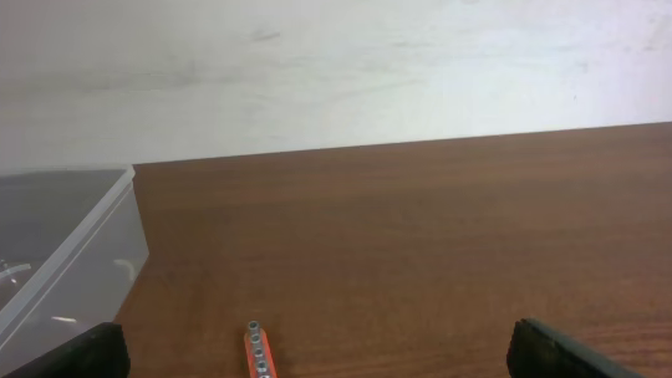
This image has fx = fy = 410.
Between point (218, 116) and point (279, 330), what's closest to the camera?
point (279, 330)
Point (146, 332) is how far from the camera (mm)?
317
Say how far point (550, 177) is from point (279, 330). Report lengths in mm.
393
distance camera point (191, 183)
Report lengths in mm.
550
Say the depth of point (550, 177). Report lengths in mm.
515
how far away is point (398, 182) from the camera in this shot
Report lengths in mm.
523
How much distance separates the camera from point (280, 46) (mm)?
562
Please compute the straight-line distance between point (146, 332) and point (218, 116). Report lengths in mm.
362
